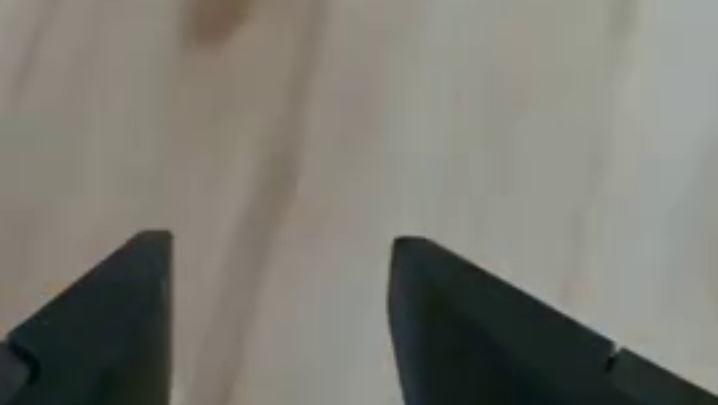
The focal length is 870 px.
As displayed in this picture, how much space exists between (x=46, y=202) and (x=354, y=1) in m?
0.108

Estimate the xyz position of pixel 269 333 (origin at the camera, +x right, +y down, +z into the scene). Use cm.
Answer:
(-2.4, 3.5, 23.3)

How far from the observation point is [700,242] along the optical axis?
25.8 cm

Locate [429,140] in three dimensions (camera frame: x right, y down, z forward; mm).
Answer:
(19, -18, 252)

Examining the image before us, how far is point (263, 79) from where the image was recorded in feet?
0.817

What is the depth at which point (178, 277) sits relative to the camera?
0.761 feet

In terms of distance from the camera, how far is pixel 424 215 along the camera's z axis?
247 mm

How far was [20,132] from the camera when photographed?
0.766ft

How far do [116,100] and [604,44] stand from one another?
5.69 inches

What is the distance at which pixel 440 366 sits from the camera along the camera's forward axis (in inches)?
3.70

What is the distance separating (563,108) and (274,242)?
93mm

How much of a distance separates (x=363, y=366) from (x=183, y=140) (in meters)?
0.078

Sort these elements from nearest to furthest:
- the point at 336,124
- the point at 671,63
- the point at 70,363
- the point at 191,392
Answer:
the point at 70,363
the point at 191,392
the point at 336,124
the point at 671,63

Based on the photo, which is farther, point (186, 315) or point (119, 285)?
point (186, 315)

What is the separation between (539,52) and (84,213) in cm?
14.0

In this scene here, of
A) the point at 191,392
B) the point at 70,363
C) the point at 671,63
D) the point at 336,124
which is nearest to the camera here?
the point at 70,363

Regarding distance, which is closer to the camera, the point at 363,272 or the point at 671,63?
the point at 363,272

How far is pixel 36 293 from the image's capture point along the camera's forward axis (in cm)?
22.5

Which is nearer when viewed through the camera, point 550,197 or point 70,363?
point 70,363

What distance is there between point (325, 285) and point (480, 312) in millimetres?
153

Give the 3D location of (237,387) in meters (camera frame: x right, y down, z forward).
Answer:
(-0.032, 0.048, 0.228)

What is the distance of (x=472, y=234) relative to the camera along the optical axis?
0.814ft

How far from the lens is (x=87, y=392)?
6.4 cm
